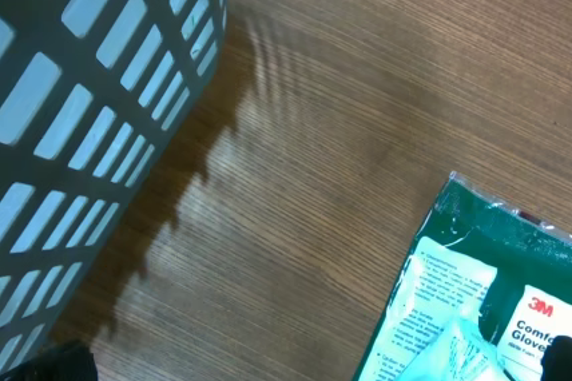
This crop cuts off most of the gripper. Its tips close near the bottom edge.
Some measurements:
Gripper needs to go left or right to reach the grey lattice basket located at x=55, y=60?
Looks like left.
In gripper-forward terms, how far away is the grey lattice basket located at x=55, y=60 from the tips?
It's 5.5 centimetres.
